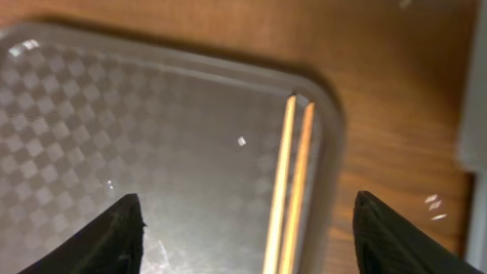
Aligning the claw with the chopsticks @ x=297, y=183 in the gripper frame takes 4 cm right and 10 cm down.
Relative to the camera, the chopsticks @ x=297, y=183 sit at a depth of 26 cm.
